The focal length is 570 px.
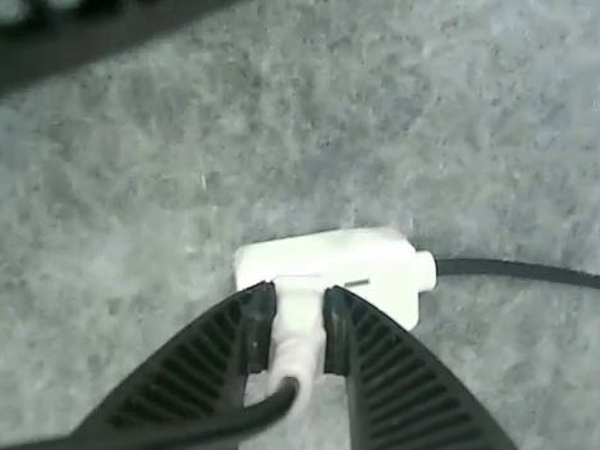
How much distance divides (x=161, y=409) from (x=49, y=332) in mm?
91

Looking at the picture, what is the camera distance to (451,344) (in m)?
0.182

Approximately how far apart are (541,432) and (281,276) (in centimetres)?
12.1

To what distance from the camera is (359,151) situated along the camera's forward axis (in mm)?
160

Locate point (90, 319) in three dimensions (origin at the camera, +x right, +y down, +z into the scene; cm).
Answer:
(-5.9, 2.7, 16.7)

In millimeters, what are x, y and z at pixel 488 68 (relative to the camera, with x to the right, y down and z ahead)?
(53, -44, 157)

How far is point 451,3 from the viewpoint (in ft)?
0.493

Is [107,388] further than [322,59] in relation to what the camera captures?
Yes

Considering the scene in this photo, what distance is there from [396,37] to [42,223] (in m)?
0.108

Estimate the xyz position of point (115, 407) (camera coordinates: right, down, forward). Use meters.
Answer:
(-0.027, 0.027, 0.088)

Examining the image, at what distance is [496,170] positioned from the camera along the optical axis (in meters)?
0.166

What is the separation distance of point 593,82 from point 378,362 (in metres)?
0.114

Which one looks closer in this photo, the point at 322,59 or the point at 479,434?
the point at 479,434

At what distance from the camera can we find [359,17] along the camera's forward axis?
14.9cm

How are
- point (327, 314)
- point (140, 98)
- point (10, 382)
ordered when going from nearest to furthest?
1. point (327, 314)
2. point (140, 98)
3. point (10, 382)

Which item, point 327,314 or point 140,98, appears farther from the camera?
point 140,98

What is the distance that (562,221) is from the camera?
0.567 ft

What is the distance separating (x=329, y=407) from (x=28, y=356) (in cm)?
9.0

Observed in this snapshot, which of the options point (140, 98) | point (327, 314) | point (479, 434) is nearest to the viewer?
point (479, 434)

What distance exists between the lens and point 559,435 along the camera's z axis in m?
0.197

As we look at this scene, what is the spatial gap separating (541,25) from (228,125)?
91mm

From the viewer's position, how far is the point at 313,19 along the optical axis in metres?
0.149

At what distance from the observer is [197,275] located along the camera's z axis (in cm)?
16.6
